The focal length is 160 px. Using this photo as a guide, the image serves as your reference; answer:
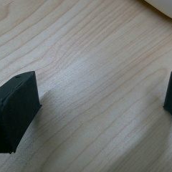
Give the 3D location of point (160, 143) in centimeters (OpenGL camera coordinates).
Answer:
(4.6, -3.6, -9.5)

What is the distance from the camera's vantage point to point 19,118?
7.4cm

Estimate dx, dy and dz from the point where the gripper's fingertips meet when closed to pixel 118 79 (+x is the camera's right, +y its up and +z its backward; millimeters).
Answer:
(14, 0, -4)

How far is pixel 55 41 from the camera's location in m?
0.12

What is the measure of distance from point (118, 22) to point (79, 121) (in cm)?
8.9

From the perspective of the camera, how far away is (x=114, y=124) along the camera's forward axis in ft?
0.33

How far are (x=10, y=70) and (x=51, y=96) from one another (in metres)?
0.04

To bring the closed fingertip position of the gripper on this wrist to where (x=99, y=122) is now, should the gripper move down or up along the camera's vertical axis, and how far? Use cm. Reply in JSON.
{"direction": "down", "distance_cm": 2.8}

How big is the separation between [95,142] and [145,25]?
103mm

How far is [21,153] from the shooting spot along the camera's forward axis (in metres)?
0.09

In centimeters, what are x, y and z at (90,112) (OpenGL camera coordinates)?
(0.3, -1.8, -10.3)

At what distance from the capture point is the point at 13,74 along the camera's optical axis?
11.4 cm

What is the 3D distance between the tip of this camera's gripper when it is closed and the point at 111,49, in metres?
0.03

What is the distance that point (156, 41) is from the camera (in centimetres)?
12.4

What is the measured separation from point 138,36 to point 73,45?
0.177 ft

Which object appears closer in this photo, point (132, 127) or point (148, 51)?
point (132, 127)

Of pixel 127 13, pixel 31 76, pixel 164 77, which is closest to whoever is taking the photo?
pixel 31 76

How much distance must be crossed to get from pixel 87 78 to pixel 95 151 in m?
0.05

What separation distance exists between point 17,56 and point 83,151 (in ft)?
0.28

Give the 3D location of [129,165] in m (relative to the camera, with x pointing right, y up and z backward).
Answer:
(0.026, -0.047, -0.090)

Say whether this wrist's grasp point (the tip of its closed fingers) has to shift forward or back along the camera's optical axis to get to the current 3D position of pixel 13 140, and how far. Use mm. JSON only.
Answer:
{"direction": "back", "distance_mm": 37}

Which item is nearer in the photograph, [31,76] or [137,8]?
[31,76]

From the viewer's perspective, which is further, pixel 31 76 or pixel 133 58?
pixel 133 58

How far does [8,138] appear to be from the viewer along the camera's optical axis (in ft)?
0.22

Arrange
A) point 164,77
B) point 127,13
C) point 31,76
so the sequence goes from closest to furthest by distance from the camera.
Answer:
point 31,76
point 164,77
point 127,13

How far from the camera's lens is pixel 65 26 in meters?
0.13

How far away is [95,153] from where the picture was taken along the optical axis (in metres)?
0.09
